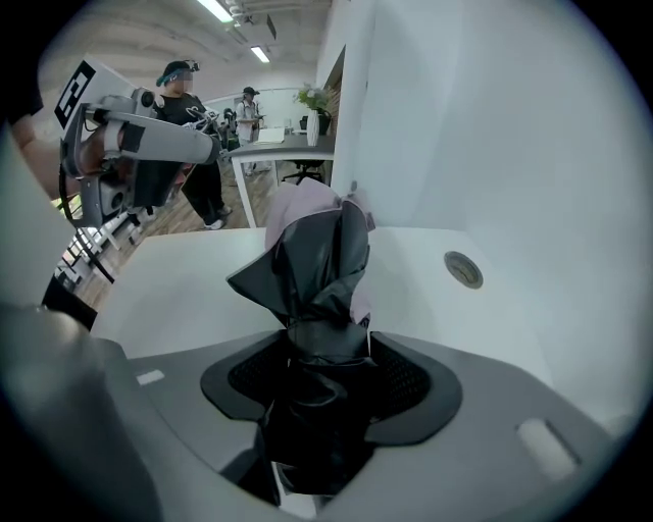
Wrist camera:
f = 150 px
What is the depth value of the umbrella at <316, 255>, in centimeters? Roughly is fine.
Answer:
~10 centimeters
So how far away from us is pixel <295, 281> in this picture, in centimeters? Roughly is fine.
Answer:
~10 centimeters
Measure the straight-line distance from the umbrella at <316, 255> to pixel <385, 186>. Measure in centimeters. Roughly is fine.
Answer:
~35 centimeters
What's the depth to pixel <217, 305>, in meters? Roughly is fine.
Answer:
~0.13 meters
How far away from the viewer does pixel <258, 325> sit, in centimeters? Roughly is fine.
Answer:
~12 centimeters
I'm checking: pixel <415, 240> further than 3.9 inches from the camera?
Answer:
yep
